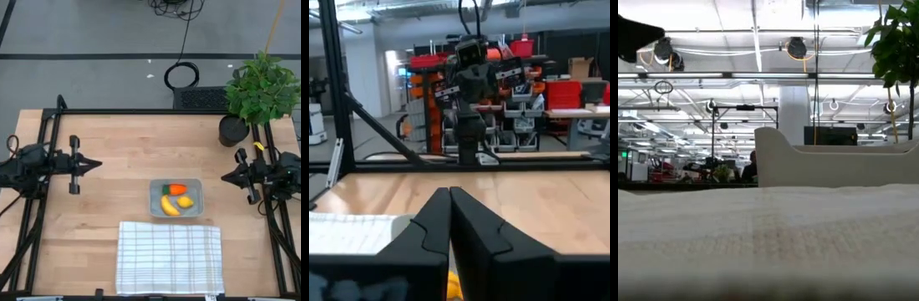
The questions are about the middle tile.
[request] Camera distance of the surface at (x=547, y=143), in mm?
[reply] Approximately 3396 millimeters.
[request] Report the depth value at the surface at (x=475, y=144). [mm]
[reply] It's roughly 727 millimeters from the lens.
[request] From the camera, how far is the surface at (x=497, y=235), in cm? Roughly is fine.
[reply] It's about 7 centimeters away.
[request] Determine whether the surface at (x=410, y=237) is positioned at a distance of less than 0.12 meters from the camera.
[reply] Yes
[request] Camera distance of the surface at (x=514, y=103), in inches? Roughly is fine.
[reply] The camera is 86 inches from the surface at (x=514, y=103).
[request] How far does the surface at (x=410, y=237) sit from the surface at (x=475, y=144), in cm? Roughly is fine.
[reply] It's about 67 centimeters.
